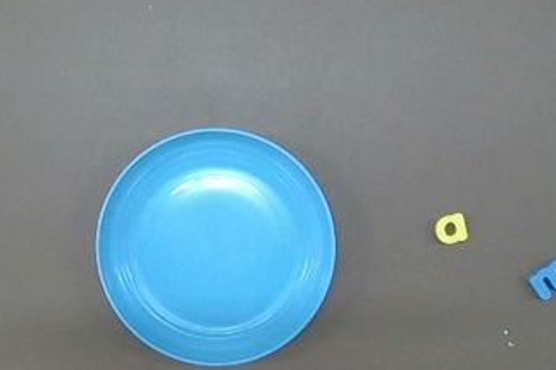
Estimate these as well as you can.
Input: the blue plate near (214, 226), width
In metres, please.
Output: The blue plate near (214, 226): about 0.197 metres.
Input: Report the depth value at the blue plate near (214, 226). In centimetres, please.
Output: It's about 56.8 centimetres away.
